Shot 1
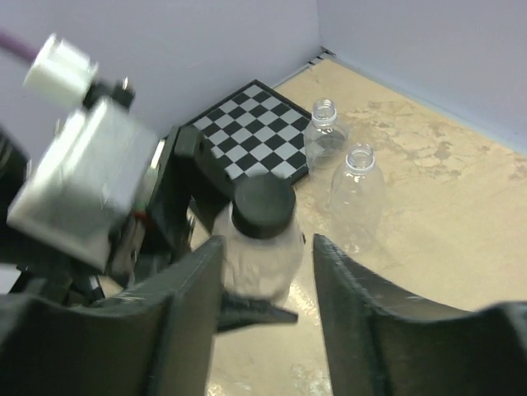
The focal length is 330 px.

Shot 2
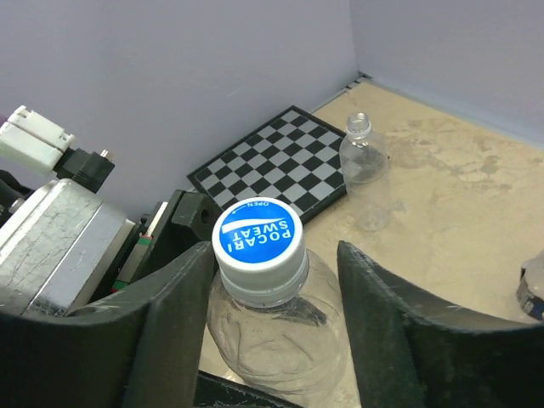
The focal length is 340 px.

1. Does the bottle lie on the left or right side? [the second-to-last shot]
right
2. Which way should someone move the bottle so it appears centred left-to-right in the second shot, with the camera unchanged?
left
